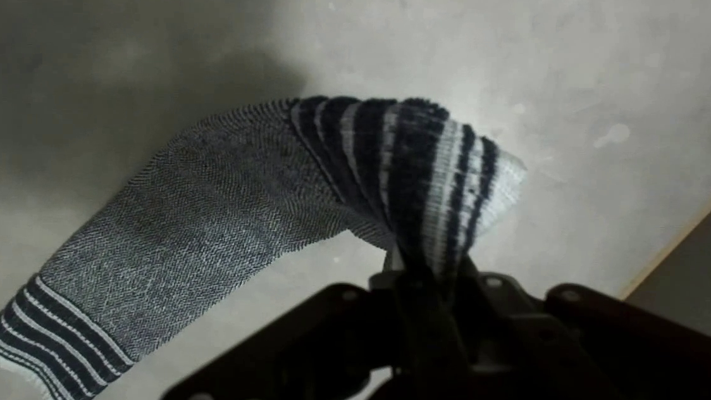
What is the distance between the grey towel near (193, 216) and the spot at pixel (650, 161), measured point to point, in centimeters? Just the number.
44.3
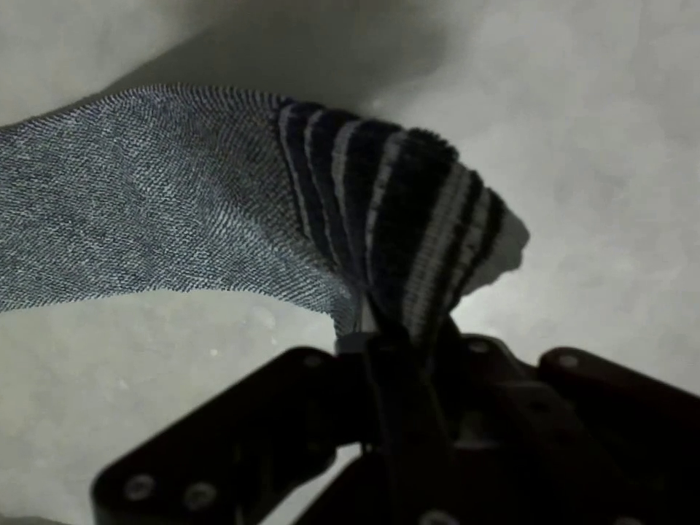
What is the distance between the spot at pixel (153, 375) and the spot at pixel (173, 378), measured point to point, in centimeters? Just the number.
1.8
